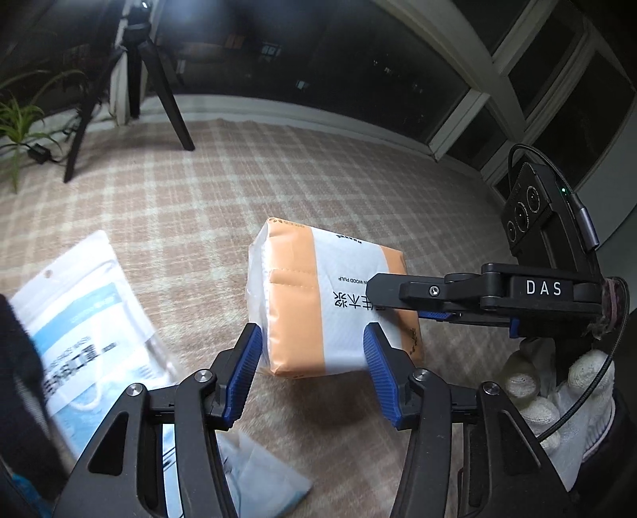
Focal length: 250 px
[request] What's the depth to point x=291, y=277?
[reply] about 11.9 centimetres
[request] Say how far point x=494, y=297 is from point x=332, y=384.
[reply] about 13.7 centimetres
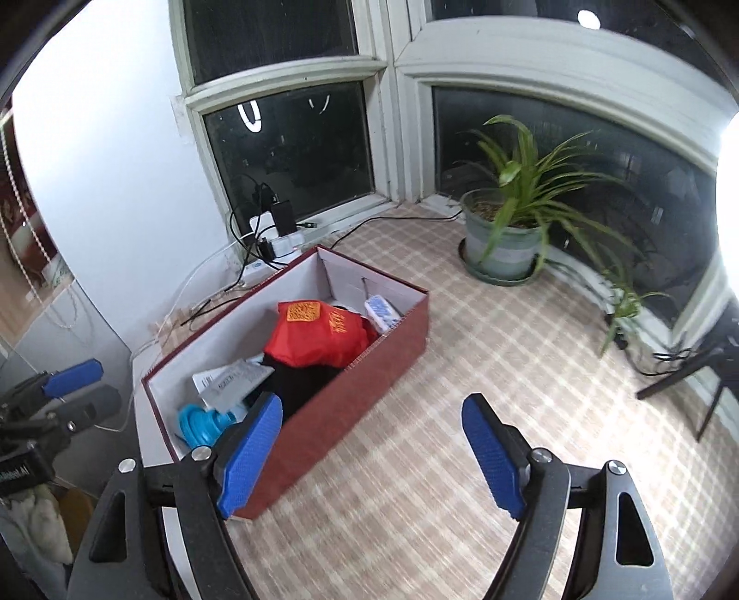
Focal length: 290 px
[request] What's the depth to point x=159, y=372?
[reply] about 27.5 centimetres
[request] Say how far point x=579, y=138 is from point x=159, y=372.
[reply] about 69.3 centimetres
